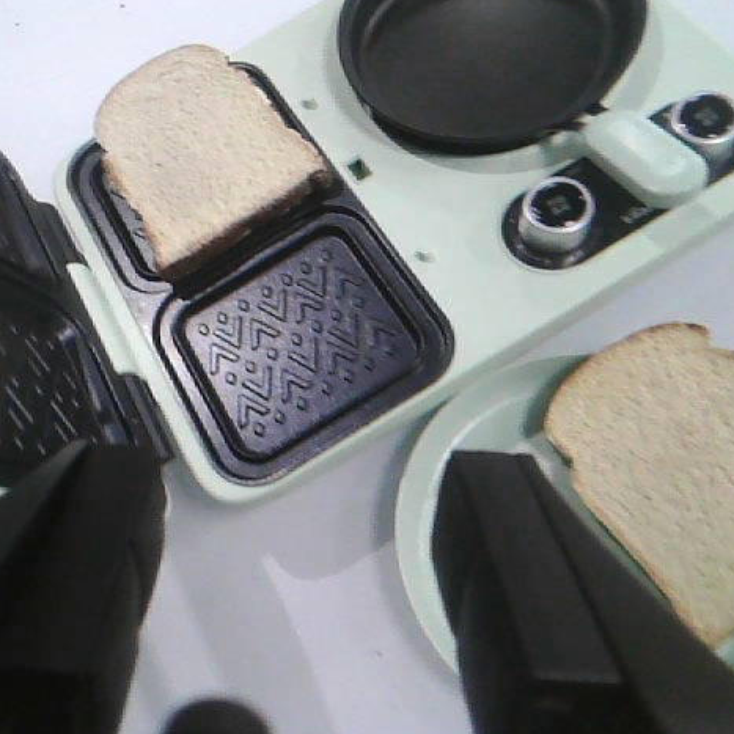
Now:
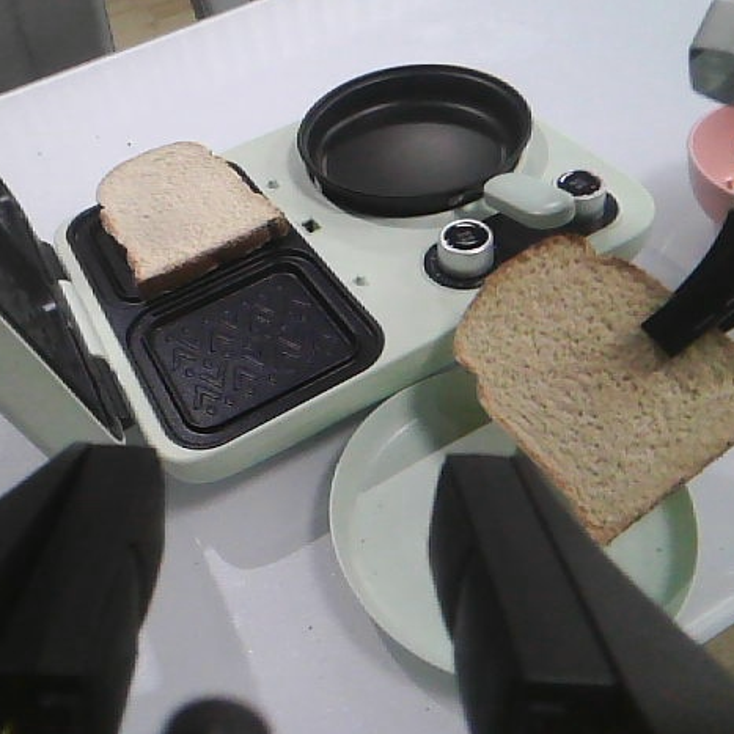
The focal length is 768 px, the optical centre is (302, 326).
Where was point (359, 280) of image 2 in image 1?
[422, 255]
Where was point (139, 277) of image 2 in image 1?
[160, 261]
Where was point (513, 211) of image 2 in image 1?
[622, 178]
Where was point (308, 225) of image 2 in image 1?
[357, 168]
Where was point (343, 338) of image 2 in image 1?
[406, 335]
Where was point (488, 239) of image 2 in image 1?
[586, 207]
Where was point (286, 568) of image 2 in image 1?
[353, 587]
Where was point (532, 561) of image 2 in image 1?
on the gripper
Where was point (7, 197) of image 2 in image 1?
out of view
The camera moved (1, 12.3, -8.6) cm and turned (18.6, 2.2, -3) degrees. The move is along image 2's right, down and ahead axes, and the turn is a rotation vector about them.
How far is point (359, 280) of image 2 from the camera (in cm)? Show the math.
In image 1: (422, 255)
Lens distortion: small
Without the rotation = (422, 255) rotated by (-18.6, -2.2, 3) degrees = (391, 513)
Shift in y = 513 - 280 = 233 px
Pixels from centre = 513 - 326 = 187 px
Depth = (focal length * move down - pixels from centre * move ahead) / shift = (768 * 12.3 - 187 * (-8.6)) / 233 = (9446.4 - (-1608.2)) / 233 = 11054.6 / 233 = 47.4 cm
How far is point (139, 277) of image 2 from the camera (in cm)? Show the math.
In image 1: (160, 261)
Lens distortion: small
Without the rotation = (160, 261) rotated by (-18.6, -2.2, 3) degrees = (122, 506)
Shift in y = 506 - 277 = 229 px
Pixels from centre = 506 - 326 = 180 px
Depth = (focal length * move down - pixels from centre * move ahead) / shift = (768 * 12.3 - 180 * (-8.6)) / 229 = (9446.4 - (-1548)) / 229 = 10994.4 / 229 = 48.0 cm
